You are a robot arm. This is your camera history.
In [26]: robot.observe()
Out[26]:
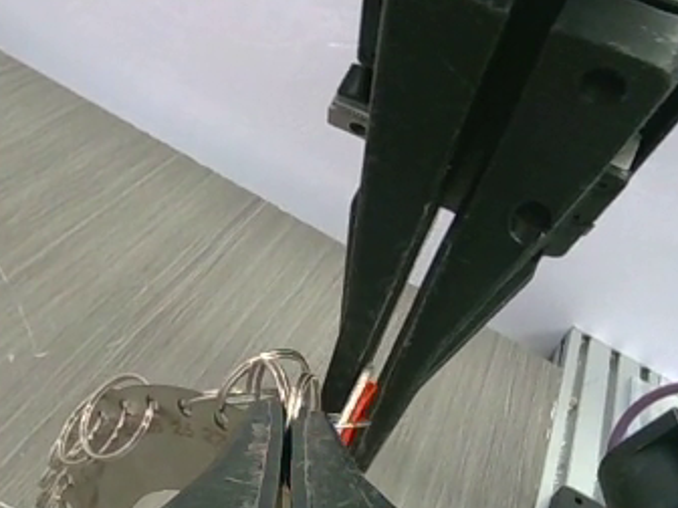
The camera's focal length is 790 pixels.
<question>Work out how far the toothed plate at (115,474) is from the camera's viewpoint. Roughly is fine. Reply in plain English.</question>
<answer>Relative to the camera, the toothed plate at (115,474) sits at a depth of 18 cm.</answer>
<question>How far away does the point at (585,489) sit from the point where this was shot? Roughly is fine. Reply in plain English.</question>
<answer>Relative to the camera, the point at (585,489) sits at a depth of 56 cm.</answer>
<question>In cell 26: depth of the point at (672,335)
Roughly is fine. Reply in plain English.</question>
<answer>The distance from the camera to the point at (672,335) is 71 cm.</answer>
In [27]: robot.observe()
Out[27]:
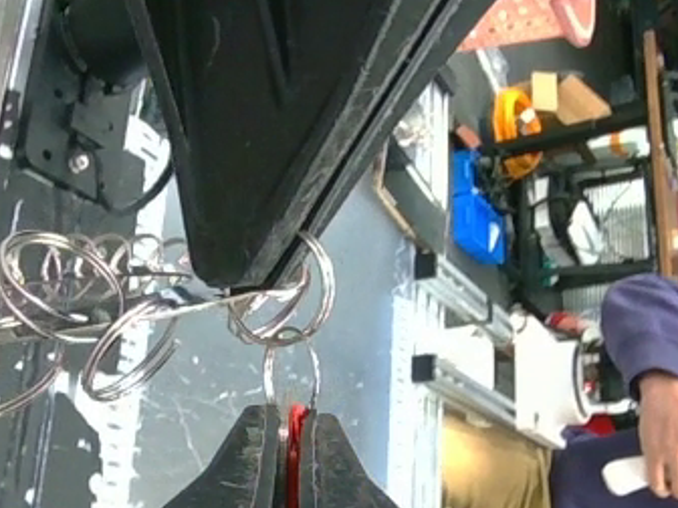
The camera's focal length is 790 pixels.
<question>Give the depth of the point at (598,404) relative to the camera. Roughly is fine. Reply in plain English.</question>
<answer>The camera sees the point at (598,404) at a depth of 103 cm.</answer>
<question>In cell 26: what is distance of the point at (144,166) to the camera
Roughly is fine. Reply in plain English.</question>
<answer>The depth of the point at (144,166) is 67 cm.</answer>
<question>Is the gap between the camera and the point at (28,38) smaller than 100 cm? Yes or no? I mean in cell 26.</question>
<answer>Yes</answer>
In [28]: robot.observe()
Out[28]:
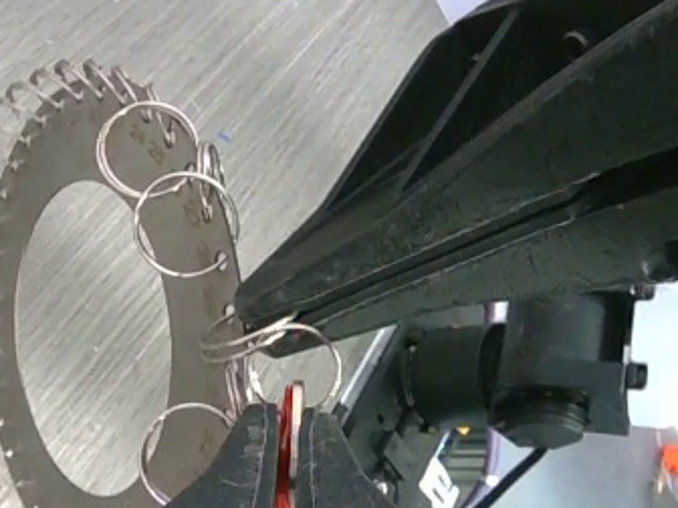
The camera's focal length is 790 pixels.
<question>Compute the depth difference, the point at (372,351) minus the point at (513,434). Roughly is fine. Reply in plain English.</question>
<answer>Depth-wise, the point at (372,351) exceeds the point at (513,434) by 7 cm.</answer>
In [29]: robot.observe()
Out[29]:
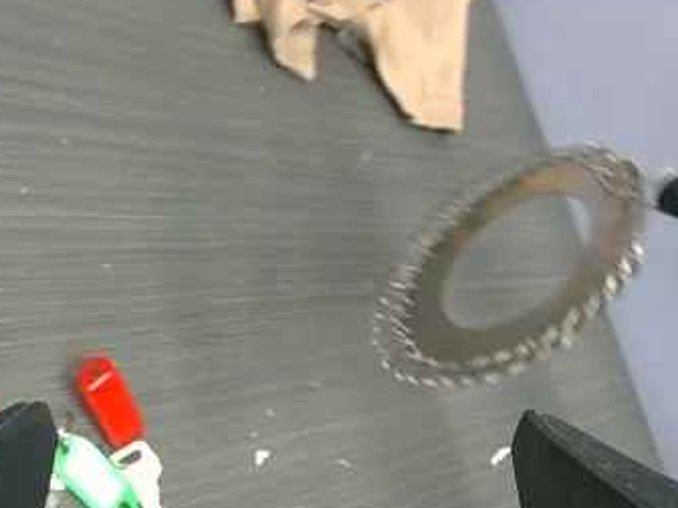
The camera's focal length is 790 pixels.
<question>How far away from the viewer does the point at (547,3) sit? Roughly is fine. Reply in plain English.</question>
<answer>The depth of the point at (547,3) is 93 cm.</answer>
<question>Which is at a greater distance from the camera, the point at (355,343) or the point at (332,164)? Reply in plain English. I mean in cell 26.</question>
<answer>For the point at (355,343) versus the point at (332,164), the deeper object is the point at (332,164).</answer>
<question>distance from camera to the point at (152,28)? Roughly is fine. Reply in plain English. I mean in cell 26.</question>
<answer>The camera depth at the point at (152,28) is 72 cm.</answer>
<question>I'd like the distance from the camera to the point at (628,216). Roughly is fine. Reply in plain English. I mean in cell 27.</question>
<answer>In camera coordinates, the point at (628,216) has a depth of 398 cm.</answer>
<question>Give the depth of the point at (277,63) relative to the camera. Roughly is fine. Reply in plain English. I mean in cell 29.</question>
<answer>The camera is separated from the point at (277,63) by 58 cm.</answer>
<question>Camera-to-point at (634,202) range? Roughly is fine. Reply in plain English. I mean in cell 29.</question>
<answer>The distance from the camera to the point at (634,202) is 36 cm.</answer>
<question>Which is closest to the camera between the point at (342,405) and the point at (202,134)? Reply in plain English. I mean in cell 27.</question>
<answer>The point at (342,405) and the point at (202,134) differ in depth, and the closer of them is the point at (202,134).</answer>
